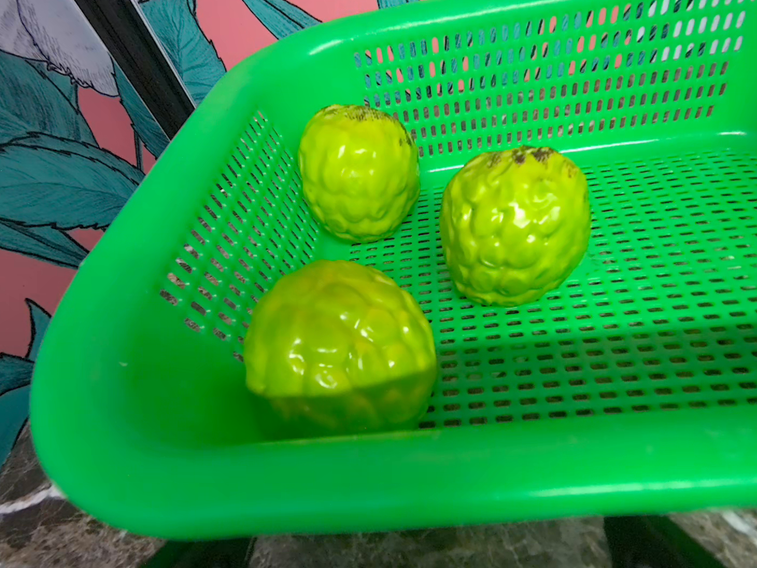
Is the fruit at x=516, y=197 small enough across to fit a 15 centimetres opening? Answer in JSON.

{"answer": true}

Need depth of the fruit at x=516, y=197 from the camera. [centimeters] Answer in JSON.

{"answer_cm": 16}

